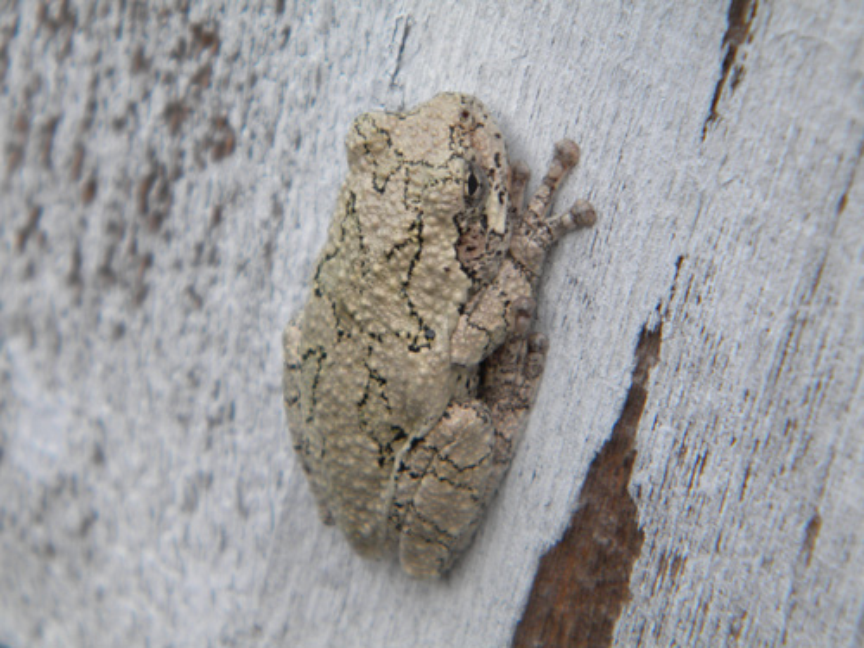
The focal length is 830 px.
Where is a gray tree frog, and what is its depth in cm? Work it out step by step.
Pixel: (422, 329)
Edge pixels: (384, 553), (460, 97)
Size in pixels = √((460 - 384)² + (553 - 97)²) = 462 px
Physical size ≈ 4.1 cm
Depth = focal length · physical size / size in pixels = 830 · 4.1 / 462 = 7.4 cm
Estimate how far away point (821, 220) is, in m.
0.059
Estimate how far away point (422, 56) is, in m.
0.077
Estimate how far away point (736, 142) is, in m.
0.062
